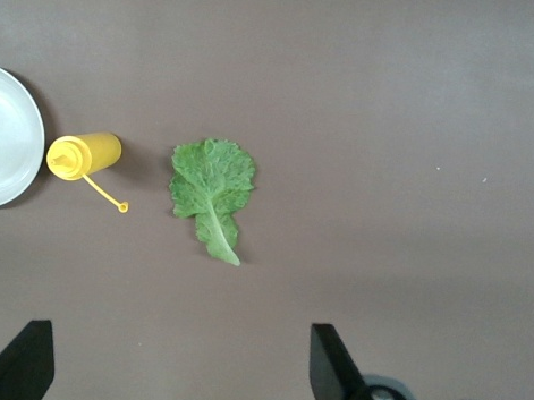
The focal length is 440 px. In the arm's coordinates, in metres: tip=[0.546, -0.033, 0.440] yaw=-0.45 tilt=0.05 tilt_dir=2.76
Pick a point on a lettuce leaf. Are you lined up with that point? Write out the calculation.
Lettuce leaf: pixel (210, 186)
Going straight down, the gripper lands at: (219, 180)
Gap right in the picture: about -0.012 m
Gap up in the picture: about -0.007 m
Picture right, in the arm's axes = (cos(yaw), sin(yaw)) = (cos(-0.45), sin(-0.45)) = (0.900, -0.435)
Picture up, in the arm's axes = (-sin(yaw), cos(yaw)) = (0.435, 0.900)
Move = gap right * picture right + gap up * picture up = -0.012 * (0.900, -0.435) + (-0.007) * (0.435, 0.900) = (-0.014, -0.001) m
Target = tip + move = (0.546, -0.033) + (-0.014, -0.001) = (0.532, -0.034) m
Distance to move = sqrt((-0.014)^2 + (-0.001)^2) = 0.014 m
Lined up (within 0.02 m)? 0.014 < 0.02, so yes
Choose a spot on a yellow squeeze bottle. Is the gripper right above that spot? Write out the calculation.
Yellow squeeze bottle: pixel (77, 155)
Going straight down, the gripper lands at: (219, 180)
Gap right in the picture: about -0.147 m
Gap up in the picture: about 0.044 m
Picture right, in the arm's axes = (cos(yaw), sin(yaw)) = (cos(-0.45), sin(-0.45)) = (0.900, -0.435)
Picture up, in the arm's axes = (-sin(yaw), cos(yaw)) = (0.435, 0.900)
Move = gap right * picture right + gap up * picture up = -0.147 * (0.900, -0.435) + 0.044 * (0.435, 0.900) = (-0.113, 0.104) m
Target = tip + move = (0.546, -0.033) + (-0.113, 0.104) = (0.433, 0.071) m
Distance to move = sqrt((-0.113)^2 + 0.104^2) = 0.154 m
Lined up (within 0.02 m)? 0.154 >= 0.02, so no
